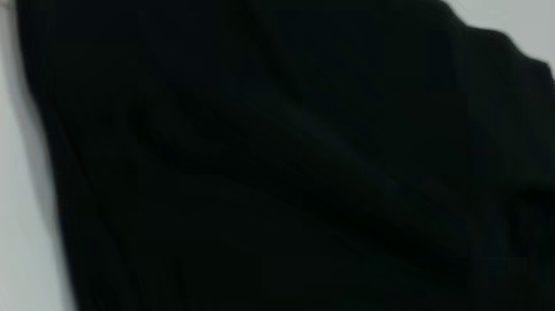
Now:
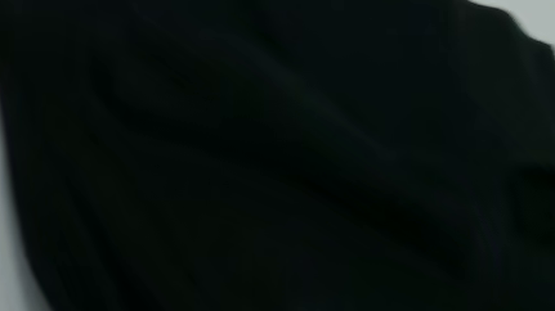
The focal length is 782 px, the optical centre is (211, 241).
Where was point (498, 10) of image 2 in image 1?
[496, 33]
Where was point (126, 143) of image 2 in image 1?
[164, 186]
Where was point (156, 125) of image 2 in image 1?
[189, 167]
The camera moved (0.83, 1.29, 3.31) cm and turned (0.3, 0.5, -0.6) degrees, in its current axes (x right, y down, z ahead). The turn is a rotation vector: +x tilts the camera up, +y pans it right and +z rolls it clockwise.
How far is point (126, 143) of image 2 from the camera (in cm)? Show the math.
Match in image 1: (164, 186)
Lens distortion: small
Corrected for the turn = (164, 186) rotated by (-0.3, -0.5, 0.6) degrees = (158, 190)
Disparity in y = 190 - 143 = 47 px
Pixels from centre = 190 - 241 = -51 px
Depth = (focal length * move down - pixels from centre * move ahead) / disparity = (782 * 1.29 - (-51) * 3.31) / 47 = (1008.78 - (-168.81)) / 47 = 1177.59 / 47 = 25.1 cm
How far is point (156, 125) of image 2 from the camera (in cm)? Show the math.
Match in image 1: (189, 167)
Lens distortion: small
Corrected for the turn = (189, 167) rotated by (-0.3, -0.5, 0.6) degrees = (183, 171)
Disparity in y = 171 - 125 = 46 px
Pixels from centre = 171 - 241 = -70 px
Depth = (focal length * move down - pixels from centre * move ahead) / disparity = (782 * 1.29 - (-70) * 3.31) / 46 = (1008.78 - (-231.7)) / 46 = 1240.48 / 46 = 27.0 cm
